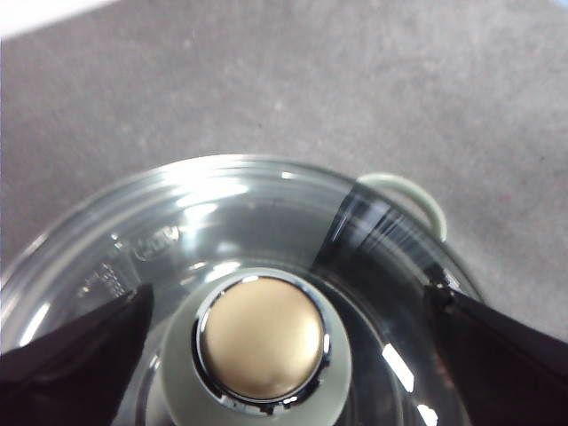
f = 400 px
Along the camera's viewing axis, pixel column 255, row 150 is 0.427 metres out.
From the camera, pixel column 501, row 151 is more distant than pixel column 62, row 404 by 0.385 metres.
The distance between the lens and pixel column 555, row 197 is 0.443 metres.
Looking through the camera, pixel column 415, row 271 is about 0.233 metres away.
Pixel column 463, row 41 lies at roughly 0.590 metres from the camera.
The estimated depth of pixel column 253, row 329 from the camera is 0.132 metres.
